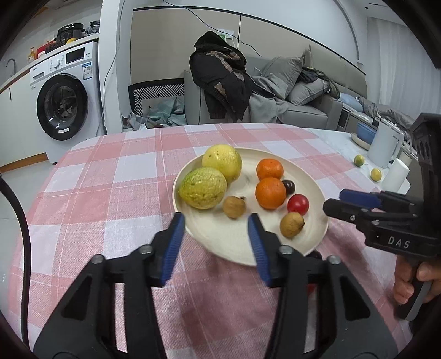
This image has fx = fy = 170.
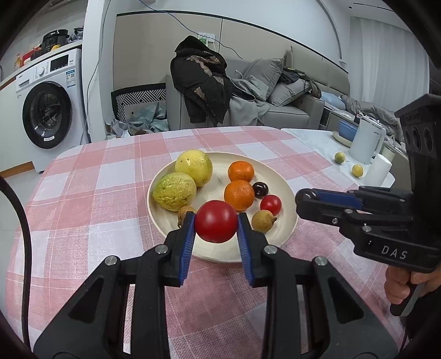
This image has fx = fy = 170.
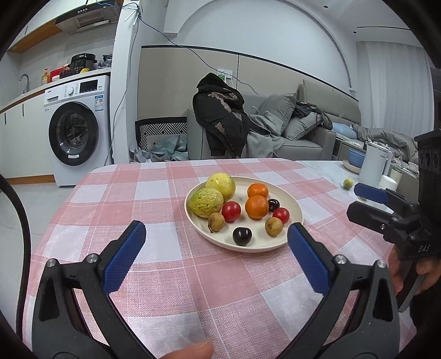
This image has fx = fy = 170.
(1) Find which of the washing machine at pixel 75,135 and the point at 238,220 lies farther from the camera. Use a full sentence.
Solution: In terms of distance to the camera, between the washing machine at pixel 75,135 and the point at 238,220 the larger belongs to the washing machine at pixel 75,135.
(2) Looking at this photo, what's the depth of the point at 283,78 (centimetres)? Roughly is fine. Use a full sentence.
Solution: The range from the camera to the point at 283,78 is 179 centimeters.
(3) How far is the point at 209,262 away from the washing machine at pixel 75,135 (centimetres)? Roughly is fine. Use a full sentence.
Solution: Between the point at 209,262 and the washing machine at pixel 75,135, the distance is 159 centimeters.
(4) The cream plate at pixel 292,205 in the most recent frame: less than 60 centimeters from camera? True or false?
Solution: true
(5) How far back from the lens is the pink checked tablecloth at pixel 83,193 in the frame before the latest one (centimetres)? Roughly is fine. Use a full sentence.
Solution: From the lens, the pink checked tablecloth at pixel 83,193 in the frame before the latest one is about 22 centimeters away.
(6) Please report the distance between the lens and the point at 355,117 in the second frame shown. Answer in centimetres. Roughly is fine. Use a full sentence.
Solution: The photo places the point at 355,117 in the second frame shown at a depth of 85 centimeters.
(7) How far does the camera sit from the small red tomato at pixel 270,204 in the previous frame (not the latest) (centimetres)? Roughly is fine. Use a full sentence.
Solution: The camera sees the small red tomato at pixel 270,204 in the previous frame (not the latest) at a depth of 20 centimeters.
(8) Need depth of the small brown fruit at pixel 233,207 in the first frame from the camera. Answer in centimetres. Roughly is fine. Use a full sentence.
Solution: The camera depth at the small brown fruit at pixel 233,207 in the first frame is 19 centimeters.
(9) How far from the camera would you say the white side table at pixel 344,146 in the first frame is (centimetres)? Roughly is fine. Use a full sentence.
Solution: The white side table at pixel 344,146 in the first frame has a depth from the camera of 66 centimeters.
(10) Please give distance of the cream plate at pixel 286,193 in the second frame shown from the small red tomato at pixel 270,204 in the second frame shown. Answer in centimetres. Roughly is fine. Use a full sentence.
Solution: A string stretched from the cream plate at pixel 286,193 in the second frame shown to the small red tomato at pixel 270,204 in the second frame shown would measure 4 centimeters.
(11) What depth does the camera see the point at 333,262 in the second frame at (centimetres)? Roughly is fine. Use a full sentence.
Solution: The camera depth at the point at 333,262 in the second frame is 16 centimeters.
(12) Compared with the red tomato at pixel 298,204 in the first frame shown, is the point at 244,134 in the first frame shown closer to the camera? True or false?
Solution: false
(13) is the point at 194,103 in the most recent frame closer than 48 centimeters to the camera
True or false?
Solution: false
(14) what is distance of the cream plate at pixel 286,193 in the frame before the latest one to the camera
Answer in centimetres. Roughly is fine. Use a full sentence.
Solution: The z-distance from the camera to the cream plate at pixel 286,193 in the frame before the latest one is 23 centimeters.
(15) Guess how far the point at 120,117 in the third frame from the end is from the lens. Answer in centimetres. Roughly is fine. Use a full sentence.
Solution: The point at 120,117 in the third frame from the end lies at roughly 102 centimeters from the camera.
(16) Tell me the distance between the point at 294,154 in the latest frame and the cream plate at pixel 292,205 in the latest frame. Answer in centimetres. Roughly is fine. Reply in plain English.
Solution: Straight-line distance, the point at 294,154 in the latest frame to the cream plate at pixel 292,205 in the latest frame: 113 centimeters.
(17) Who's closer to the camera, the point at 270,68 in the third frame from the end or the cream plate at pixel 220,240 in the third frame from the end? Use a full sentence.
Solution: Of the two, the point at 270,68 in the third frame from the end and the cream plate at pixel 220,240 in the third frame from the end, the one nearest the camera is the cream plate at pixel 220,240 in the third frame from the end.
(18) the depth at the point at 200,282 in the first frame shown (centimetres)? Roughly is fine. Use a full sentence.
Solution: The distance from the camera to the point at 200,282 in the first frame shown is 13 centimeters.
